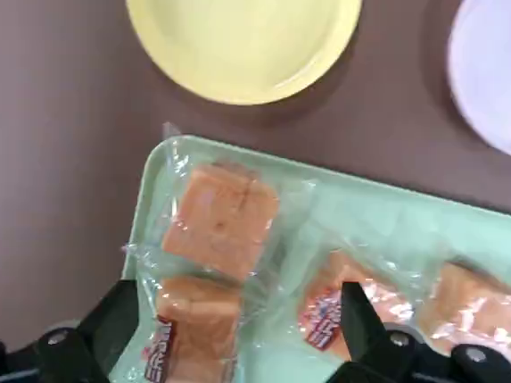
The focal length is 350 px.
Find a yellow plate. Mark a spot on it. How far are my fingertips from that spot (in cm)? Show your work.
Where the fingertips would meet: pixel (241, 286), depth ≈ 15.6 cm
Yellow plate: pixel (243, 29), depth ≈ 28.6 cm
Forward = object depth − fingertip depth = 28.6 − 15.6 = 13.0 cm
Right of the fingertips ≈ -0.5 cm
Down from the fingertips ≈ -17.0 cm
Distance = √(forward² + right² + down²) = √(13.0² + (-0.5)² + (-17.0)²) = 21.4 cm
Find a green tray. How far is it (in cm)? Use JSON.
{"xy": [505, 242], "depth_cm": 32.7}
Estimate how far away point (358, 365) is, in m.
0.078
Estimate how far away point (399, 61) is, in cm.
30.0
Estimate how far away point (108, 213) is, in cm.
30.4
